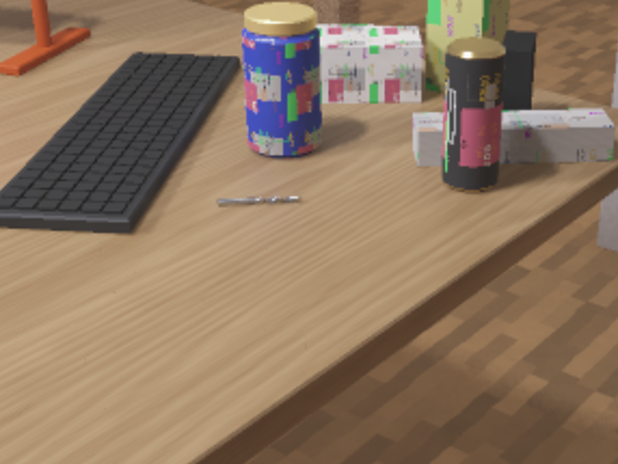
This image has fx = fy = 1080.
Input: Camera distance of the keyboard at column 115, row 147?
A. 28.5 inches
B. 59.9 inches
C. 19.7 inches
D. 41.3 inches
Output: D
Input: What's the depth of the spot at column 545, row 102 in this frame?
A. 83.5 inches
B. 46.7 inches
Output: B
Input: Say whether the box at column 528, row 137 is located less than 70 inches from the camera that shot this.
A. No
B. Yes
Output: B
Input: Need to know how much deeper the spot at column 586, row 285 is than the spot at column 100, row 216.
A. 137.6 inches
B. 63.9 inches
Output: B
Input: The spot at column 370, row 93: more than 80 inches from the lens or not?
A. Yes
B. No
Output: B
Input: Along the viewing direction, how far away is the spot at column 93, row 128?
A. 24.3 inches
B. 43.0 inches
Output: B
